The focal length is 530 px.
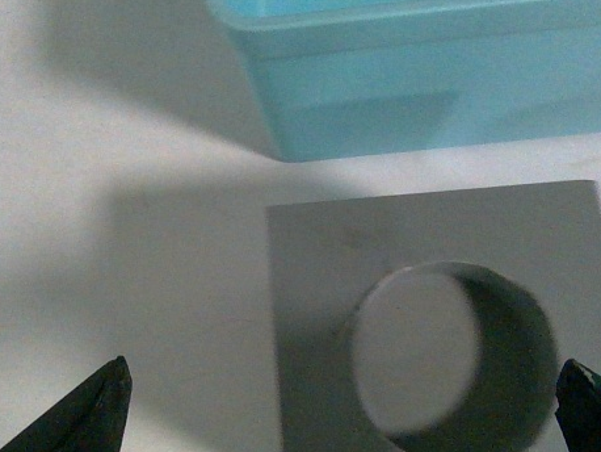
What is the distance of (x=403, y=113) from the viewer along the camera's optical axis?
0.189m

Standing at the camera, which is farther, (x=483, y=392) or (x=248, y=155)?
(x=248, y=155)

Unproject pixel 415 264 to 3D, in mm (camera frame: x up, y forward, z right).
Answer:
(-10, 132, 29)

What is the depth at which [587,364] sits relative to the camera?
125 millimetres

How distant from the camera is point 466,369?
0.439ft

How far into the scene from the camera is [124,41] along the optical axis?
10.16 inches

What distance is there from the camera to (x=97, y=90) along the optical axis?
25.1 centimetres

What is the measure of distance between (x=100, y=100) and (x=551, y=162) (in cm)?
20.6

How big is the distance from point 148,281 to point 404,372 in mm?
128

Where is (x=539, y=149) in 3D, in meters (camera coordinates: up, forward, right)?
(0.033, 0.230, 0.103)

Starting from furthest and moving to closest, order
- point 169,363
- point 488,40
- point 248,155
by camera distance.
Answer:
point 248,155 → point 169,363 → point 488,40

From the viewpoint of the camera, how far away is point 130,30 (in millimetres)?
260

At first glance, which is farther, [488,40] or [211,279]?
[211,279]

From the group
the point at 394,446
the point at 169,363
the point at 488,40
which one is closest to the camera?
the point at 394,446

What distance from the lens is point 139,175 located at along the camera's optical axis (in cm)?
23.6

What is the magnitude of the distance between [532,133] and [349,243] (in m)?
0.128

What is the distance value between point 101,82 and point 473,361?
0.210 meters

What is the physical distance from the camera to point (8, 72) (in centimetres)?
25.5

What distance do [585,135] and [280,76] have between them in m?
0.149

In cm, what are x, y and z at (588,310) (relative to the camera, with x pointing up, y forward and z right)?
(-2.1, 12.9, 7.0)

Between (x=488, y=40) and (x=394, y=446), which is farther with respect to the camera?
(x=488, y=40)

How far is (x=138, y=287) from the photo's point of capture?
221 millimetres
